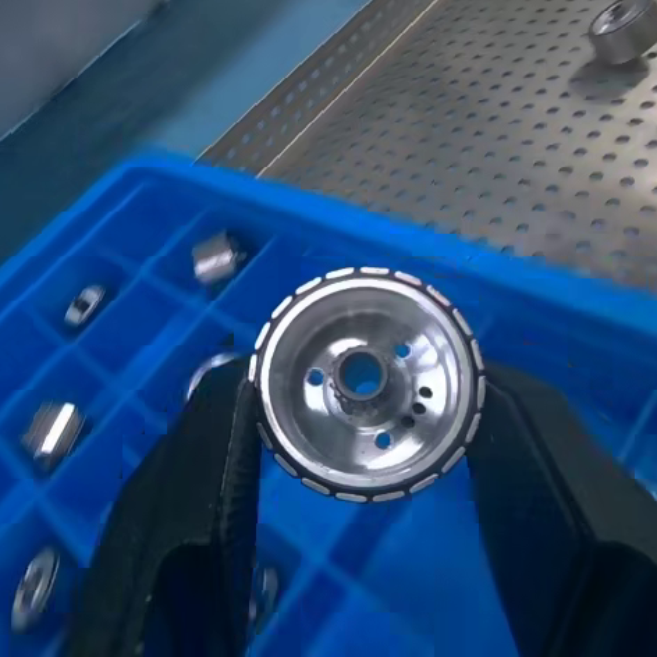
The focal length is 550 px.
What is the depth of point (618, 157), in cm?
27.8
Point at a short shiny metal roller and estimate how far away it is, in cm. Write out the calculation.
Pixel: (336, 430)
Edge pixels: (349, 268), (388, 499)
Size in the image = √((388 - 349)² + (499 - 268)²) = 234 px
Physical size ≈ 4.0 cm
Depth = focal length · physical size / size in the image = 550 · 4.0 / 234 = 9.4 cm
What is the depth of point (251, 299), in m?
0.27
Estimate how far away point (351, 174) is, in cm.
34.8
